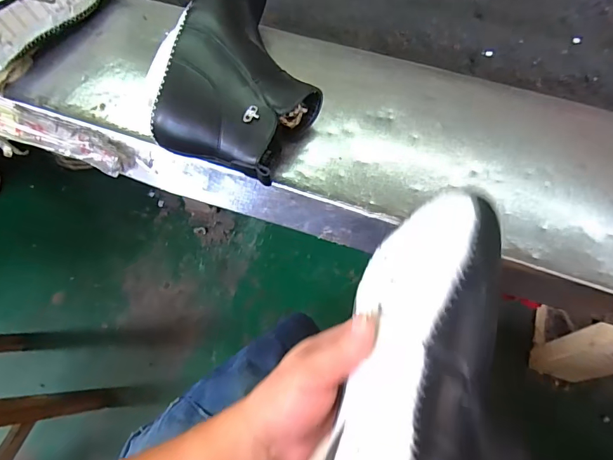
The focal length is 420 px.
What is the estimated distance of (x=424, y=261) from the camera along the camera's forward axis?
297 mm

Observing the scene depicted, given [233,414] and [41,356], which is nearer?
[233,414]

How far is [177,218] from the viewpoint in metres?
1.192

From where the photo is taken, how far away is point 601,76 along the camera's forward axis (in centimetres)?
55.7

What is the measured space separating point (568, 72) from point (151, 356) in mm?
1007

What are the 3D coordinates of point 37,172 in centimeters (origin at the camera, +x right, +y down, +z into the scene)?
(-81.8, -17.4, 123.1)

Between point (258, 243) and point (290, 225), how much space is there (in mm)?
716

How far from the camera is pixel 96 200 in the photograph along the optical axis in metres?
1.222

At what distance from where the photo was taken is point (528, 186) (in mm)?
439

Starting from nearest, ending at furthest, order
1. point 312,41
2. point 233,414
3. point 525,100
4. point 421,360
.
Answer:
point 421,360 → point 233,414 → point 525,100 → point 312,41

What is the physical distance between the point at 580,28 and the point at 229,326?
3.002 feet

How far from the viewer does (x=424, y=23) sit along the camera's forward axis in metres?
0.605

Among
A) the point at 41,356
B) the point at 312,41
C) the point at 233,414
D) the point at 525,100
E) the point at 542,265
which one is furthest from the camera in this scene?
the point at 41,356

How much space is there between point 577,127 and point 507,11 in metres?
0.258

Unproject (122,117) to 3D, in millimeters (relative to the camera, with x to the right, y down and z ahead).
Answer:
(-222, -136, 488)

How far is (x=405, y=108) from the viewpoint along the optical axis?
48.1cm

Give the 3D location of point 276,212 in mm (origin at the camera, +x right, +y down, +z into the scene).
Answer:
(-33, -20, 454)

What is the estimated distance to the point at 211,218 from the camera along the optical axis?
3.911ft

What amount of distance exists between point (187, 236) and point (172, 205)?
116 millimetres

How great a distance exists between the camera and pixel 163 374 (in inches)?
40.14

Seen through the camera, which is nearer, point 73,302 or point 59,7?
point 59,7

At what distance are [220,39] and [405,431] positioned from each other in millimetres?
386

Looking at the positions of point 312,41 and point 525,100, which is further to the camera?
point 312,41
